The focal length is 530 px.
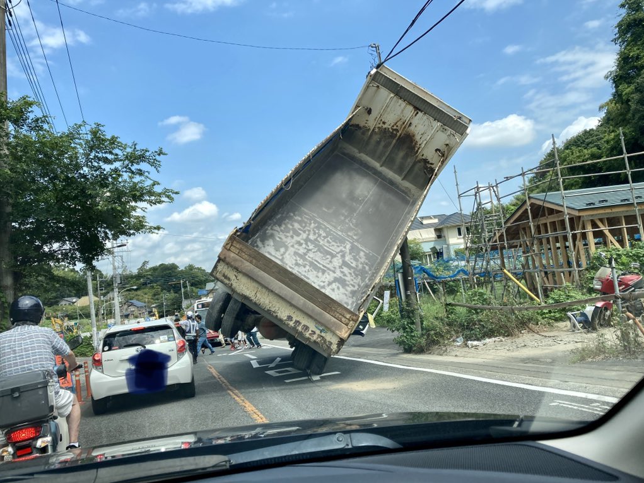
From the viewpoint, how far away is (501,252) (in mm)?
20183

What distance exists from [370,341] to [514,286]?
4.80m

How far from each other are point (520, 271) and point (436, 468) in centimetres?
1669

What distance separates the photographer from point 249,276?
852cm

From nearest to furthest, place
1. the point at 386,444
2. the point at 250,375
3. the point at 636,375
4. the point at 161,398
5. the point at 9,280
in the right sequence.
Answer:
the point at 386,444, the point at 636,375, the point at 161,398, the point at 250,375, the point at 9,280

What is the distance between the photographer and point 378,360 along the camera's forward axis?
1165cm

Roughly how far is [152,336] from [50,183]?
22.3 feet

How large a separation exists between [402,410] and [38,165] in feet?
37.8

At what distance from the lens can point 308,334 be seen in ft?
27.6

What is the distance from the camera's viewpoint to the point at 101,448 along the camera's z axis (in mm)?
2944

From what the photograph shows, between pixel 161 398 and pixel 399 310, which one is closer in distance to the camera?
pixel 161 398

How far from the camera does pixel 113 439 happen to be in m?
6.64

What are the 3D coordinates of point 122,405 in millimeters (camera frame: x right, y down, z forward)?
(-3572, 2928, 9563)

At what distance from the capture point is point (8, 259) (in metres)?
13.8

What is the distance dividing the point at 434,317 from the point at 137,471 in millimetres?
10934

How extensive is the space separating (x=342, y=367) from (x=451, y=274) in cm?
1243

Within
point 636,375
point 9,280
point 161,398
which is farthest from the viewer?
point 9,280

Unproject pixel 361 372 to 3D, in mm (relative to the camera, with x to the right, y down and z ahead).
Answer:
(740, 2480, 10084)

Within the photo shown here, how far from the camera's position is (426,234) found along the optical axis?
68241 mm

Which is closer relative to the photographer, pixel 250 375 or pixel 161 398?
pixel 161 398

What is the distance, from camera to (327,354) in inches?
333

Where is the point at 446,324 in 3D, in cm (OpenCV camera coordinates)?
(286, 191, 1225)

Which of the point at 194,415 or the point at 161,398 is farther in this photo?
the point at 161,398
